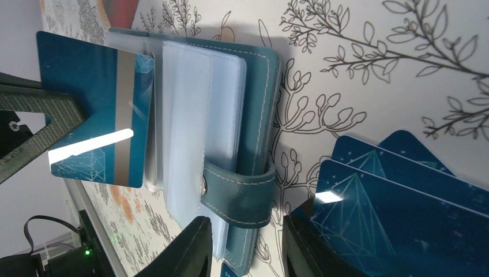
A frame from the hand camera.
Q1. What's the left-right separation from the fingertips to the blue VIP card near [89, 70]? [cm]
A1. Left 8.6 centimeters

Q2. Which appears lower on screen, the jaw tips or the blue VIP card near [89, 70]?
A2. The jaw tips

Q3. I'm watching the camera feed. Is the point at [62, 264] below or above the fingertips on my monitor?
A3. Below

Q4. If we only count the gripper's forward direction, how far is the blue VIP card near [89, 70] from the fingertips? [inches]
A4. 2.3 inches

